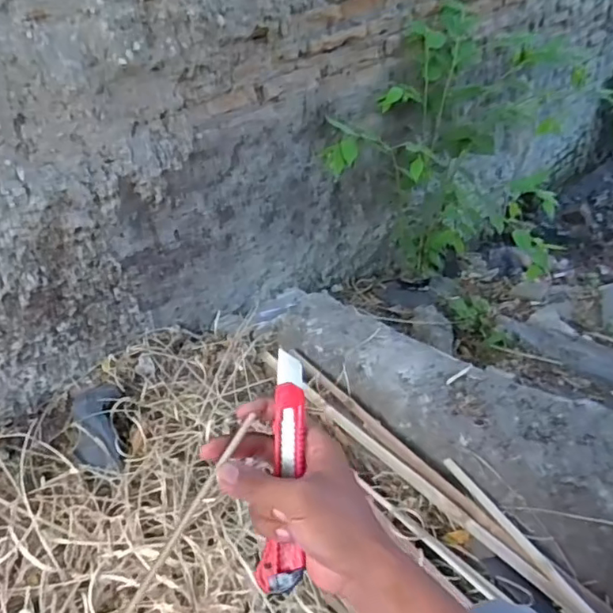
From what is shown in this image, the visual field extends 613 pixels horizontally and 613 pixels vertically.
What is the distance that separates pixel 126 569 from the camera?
0.891 metres

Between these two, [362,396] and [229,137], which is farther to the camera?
[229,137]

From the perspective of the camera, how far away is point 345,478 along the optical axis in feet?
1.282

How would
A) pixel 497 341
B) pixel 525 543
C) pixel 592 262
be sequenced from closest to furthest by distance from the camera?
pixel 525 543, pixel 497 341, pixel 592 262

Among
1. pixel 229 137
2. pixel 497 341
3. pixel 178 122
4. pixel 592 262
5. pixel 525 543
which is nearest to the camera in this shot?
pixel 525 543

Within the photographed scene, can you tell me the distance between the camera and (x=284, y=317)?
1307 millimetres

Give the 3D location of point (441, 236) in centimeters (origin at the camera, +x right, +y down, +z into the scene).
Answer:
(46.6, -24.1, 192.1)

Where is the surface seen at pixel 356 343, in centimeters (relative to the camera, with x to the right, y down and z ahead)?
(10.8, 8.1, 120.5)

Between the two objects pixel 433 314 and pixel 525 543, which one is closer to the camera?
pixel 525 543

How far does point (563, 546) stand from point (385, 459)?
1.033 feet

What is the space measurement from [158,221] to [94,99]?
288mm

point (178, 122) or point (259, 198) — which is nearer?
point (178, 122)

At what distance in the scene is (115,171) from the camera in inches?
42.49

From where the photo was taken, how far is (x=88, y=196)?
1.056m

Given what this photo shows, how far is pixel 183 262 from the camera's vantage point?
1297mm

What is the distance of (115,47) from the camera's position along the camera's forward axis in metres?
0.991

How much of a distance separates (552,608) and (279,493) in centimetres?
68.4

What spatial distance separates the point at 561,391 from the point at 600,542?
0.573m

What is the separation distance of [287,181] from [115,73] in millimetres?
540

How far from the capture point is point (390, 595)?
0.357m

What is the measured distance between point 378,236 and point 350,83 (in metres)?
0.526

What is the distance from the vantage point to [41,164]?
3.177 feet

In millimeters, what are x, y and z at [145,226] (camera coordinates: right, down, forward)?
(-347, -172, 1181)
